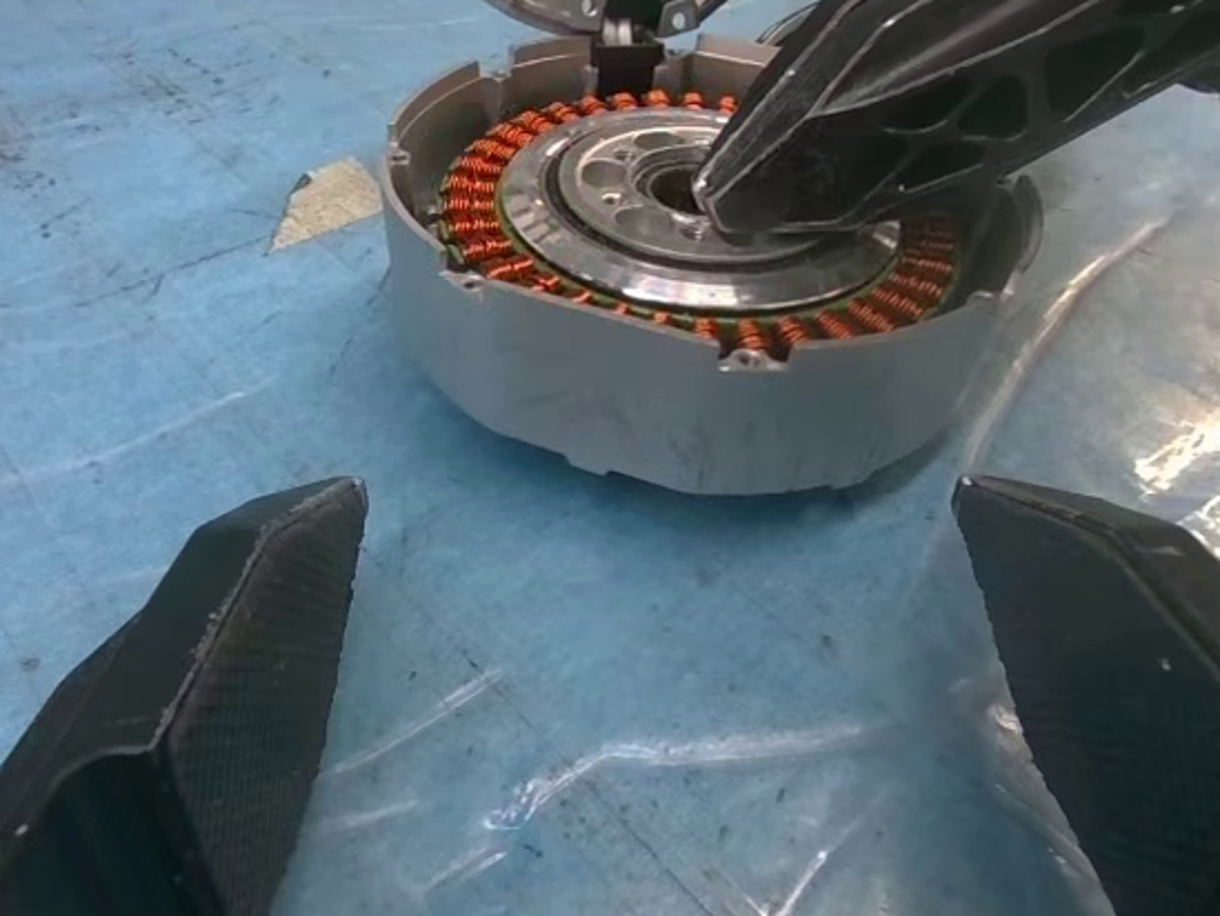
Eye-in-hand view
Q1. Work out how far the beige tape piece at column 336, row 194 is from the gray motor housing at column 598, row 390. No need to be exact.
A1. 10cm or so.

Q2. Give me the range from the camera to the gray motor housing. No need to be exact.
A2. 10cm or so.

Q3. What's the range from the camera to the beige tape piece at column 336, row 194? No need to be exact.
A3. Approximately 18cm.

